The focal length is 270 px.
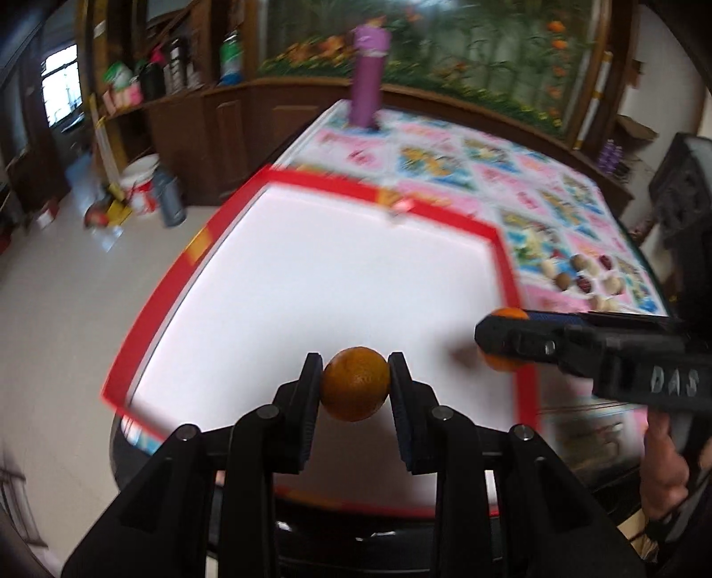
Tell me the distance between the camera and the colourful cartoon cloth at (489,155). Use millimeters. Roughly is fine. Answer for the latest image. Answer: Seen from the camera, the colourful cartoon cloth at (489,155) lies at a depth of 476 mm.
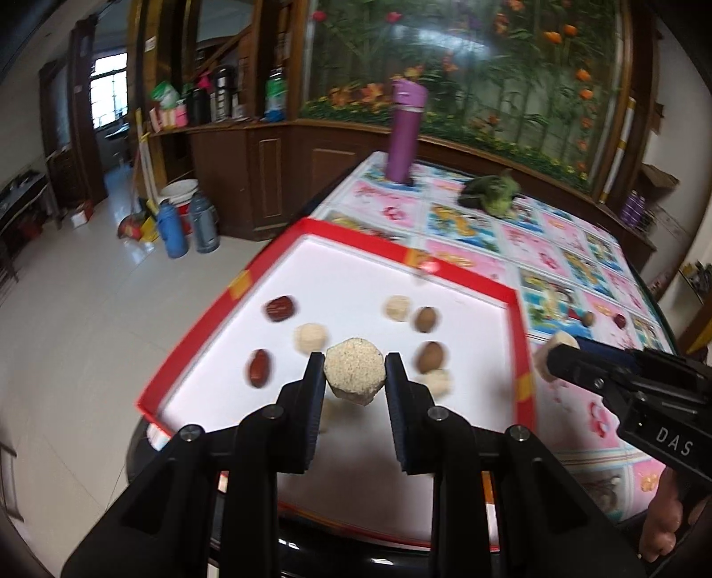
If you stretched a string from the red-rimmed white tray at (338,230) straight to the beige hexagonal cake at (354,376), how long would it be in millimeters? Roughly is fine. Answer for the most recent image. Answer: Measured point to point, the red-rimmed white tray at (338,230) and the beige hexagonal cake at (354,376) are 218 mm apart.
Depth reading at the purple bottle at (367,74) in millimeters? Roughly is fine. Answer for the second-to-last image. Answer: The camera sees the purple bottle at (367,74) at a depth of 381 mm.
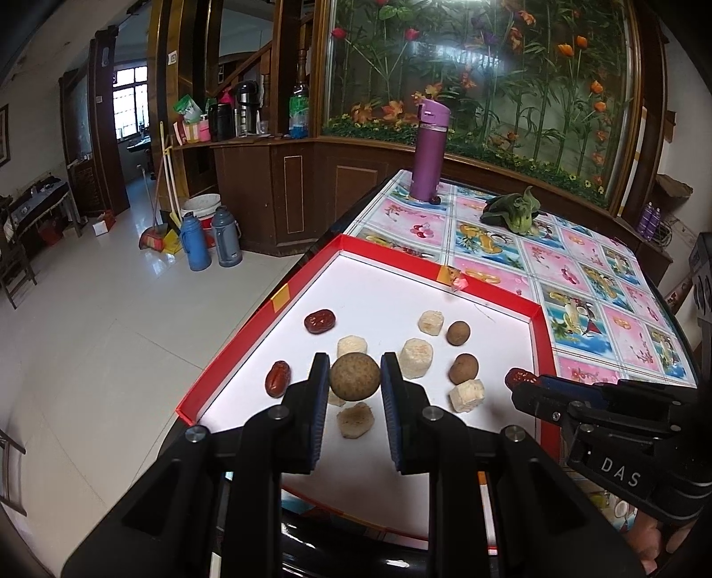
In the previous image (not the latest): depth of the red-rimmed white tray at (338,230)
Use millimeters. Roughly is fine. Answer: The distance between the lens and the red-rimmed white tray at (338,230) is 299 mm.
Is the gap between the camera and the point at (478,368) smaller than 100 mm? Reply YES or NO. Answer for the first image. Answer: NO
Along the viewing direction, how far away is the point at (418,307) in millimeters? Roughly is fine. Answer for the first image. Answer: Relative to the camera, the point at (418,307) sits at a depth of 202 mm.
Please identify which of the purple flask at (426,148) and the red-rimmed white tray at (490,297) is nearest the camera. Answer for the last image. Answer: Of the purple flask at (426,148) and the red-rimmed white tray at (490,297), the one in front from the camera's view is the red-rimmed white tray.
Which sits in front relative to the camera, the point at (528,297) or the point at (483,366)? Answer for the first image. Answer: Between the point at (528,297) and the point at (483,366), the one that comes first in depth is the point at (483,366).
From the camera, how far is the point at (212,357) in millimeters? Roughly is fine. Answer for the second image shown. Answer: The scene depth at the point at (212,357) is 187 mm.
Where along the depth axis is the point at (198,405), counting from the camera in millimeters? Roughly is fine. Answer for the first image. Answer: From where the picture was taken, the point at (198,405) is about 134 mm away.
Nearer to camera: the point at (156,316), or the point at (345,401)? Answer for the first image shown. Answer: Between the point at (156,316) and the point at (345,401), the one more in the foreground is the point at (345,401).
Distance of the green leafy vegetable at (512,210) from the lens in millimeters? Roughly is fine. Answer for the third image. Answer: By my estimate, the green leafy vegetable at (512,210) is 444 mm from the camera.
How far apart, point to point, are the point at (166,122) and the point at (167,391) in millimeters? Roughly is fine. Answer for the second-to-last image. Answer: The distance of the point at (166,122) from the point at (167,391) is about 1828 mm.
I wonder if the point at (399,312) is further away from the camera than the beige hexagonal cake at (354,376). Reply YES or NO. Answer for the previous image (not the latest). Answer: YES
